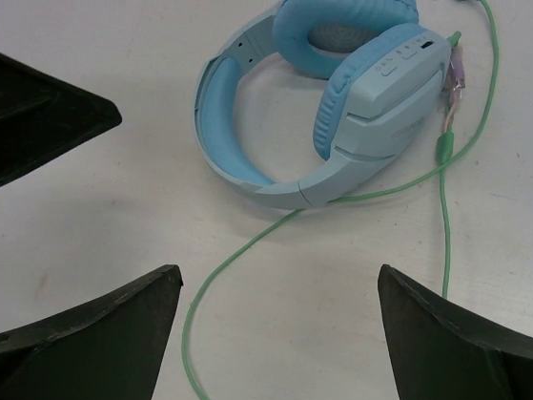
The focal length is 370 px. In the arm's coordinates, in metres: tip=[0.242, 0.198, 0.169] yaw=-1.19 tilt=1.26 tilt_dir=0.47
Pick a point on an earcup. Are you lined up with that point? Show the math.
Earcup: pixel (298, 16)
Spot straight below the gripper: (339, 324)
Error right in the image ≈ -0.010 m
Error up in the image ≈ 0.225 m
Image right, in the arm's axes = (cos(yaw), sin(yaw)) = (cos(-1.19), sin(-1.19)) = (0.372, -0.928)
Image up, in the arm's axes = (-sin(yaw), cos(yaw)) = (0.928, 0.372)
Move = error right * image right + error up * image up = -0.010 * (0.372, -0.928) + 0.225 * (0.928, 0.372) = (0.205, 0.093) m
Target = tip + move = (0.242, 0.198) + (0.205, 0.093) = (0.447, 0.291) m
Distance to move = sqrt(0.205^2 + 0.093^2) = 0.225 m
Lined up (within 0.02 m)? 0.225 >= 0.02, so no
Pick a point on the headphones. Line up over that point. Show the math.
Headphones: pixel (383, 90)
Spot straight below the gripper: (339, 324)
Error right in the image ≈ 0.048 m
Error up in the image ≈ 0.131 m
Image right, in the arm's axes = (cos(yaw), sin(yaw)) = (cos(-1.19), sin(-1.19)) = (0.372, -0.928)
Image up, in the arm's axes = (-sin(yaw), cos(yaw)) = (0.928, 0.372)
Move = error right * image right + error up * image up = 0.048 * (0.372, -0.928) + 0.131 * (0.928, 0.372) = (0.139, 0.004) m
Target = tip + move = (0.242, 0.198) + (0.139, 0.004) = (0.381, 0.202) m
Distance to move = sqrt(0.139^2 + 0.004^2) = 0.139 m
Lined up before the move (within 0.02 m)? 0.139 >= 0.02, so no
